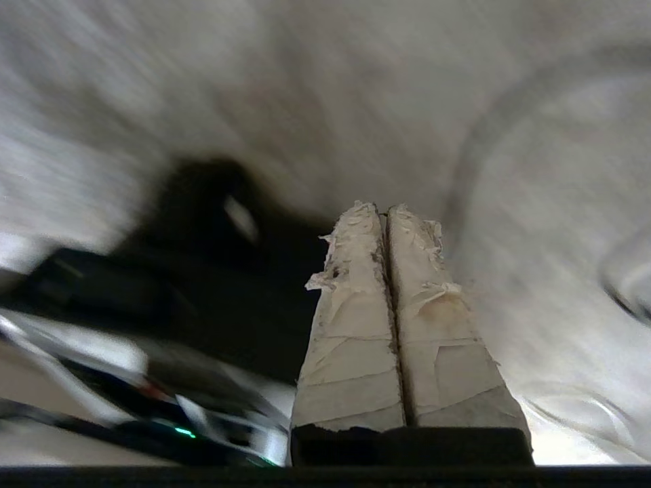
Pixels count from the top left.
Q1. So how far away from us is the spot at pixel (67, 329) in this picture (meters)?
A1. about 0.371m

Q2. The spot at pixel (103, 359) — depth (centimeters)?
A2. about 39.2cm

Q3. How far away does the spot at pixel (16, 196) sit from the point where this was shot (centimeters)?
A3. about 73.9cm

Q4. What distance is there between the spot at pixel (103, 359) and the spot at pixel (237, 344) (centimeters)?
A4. about 13.4cm

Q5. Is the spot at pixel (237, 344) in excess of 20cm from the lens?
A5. yep

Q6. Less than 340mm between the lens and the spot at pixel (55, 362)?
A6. nope

